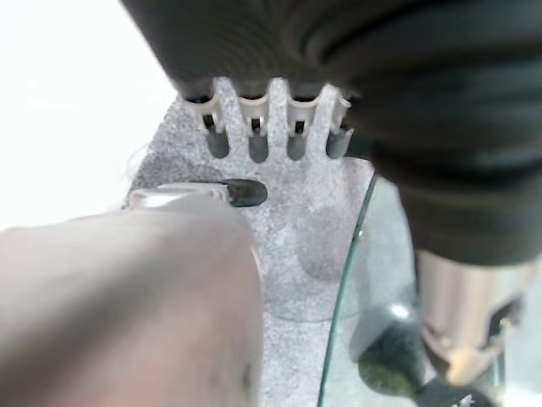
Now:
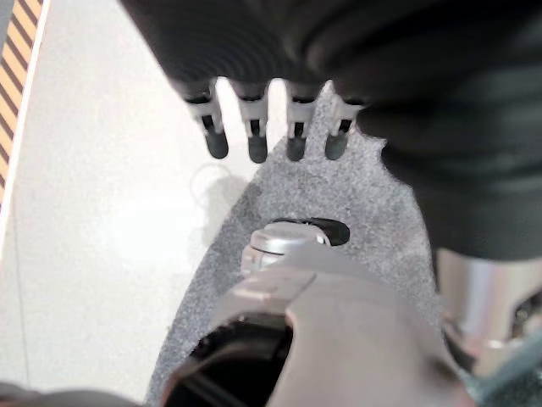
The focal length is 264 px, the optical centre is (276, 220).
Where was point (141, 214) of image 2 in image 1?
[15, 216]
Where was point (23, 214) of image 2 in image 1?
out of view
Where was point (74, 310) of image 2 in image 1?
out of view
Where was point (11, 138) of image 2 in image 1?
out of view
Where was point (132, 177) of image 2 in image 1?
out of view
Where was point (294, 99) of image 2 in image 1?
on the gripper
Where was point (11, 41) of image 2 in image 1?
out of view
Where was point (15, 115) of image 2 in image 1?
out of view
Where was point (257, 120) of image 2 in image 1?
on the gripper
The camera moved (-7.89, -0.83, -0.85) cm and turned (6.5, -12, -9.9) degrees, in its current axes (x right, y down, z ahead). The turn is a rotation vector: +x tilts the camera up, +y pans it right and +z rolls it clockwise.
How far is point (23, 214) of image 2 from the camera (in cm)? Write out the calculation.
In image 1: out of view, so can't triangulate
Estimated depth ≈ 66.1 cm
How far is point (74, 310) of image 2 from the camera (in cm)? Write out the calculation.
In image 1: out of view, so can't triangulate
Estimated depth ≈ 66.0 cm
